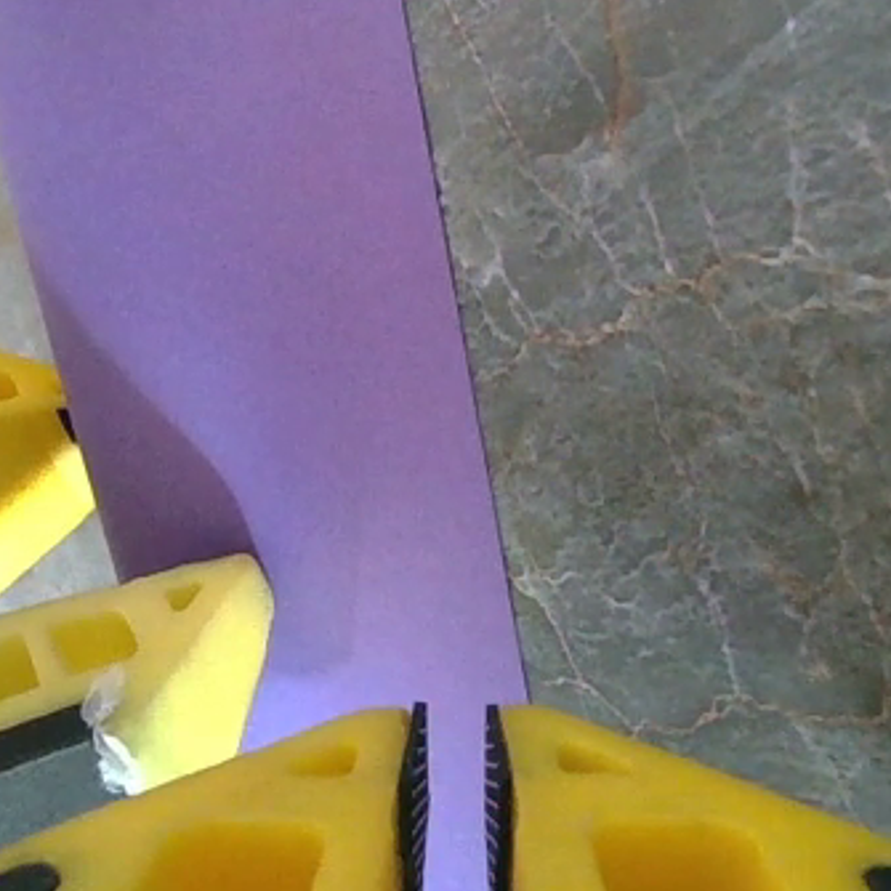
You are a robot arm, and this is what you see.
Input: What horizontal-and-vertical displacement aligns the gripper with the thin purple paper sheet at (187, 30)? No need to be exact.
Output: 4 cm left, 5 cm up
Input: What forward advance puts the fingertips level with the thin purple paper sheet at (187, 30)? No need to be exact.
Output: 8 cm
